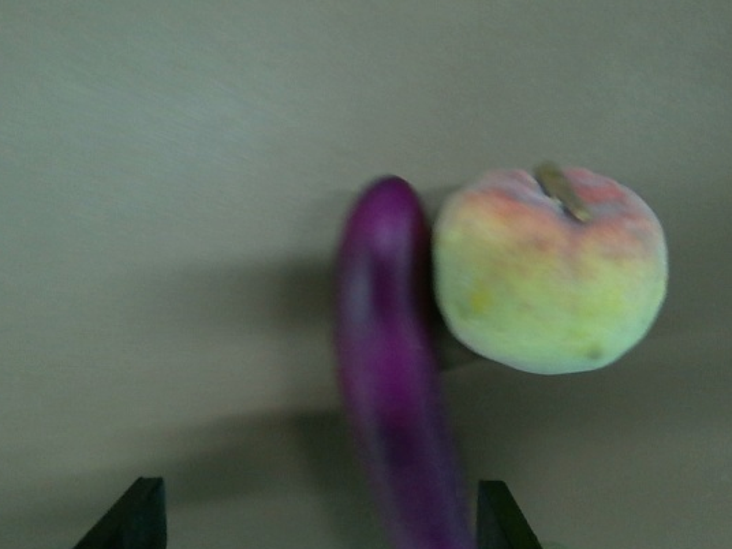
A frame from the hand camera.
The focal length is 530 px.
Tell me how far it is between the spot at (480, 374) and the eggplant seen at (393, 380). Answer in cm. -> 5.8cm
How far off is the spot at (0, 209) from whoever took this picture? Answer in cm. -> 20.0cm
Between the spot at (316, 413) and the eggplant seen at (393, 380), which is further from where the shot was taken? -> the spot at (316, 413)
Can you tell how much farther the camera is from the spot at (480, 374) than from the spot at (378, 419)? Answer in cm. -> 4.0cm
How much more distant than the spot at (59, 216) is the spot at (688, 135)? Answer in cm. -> 3.4cm
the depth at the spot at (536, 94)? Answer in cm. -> 22.5cm
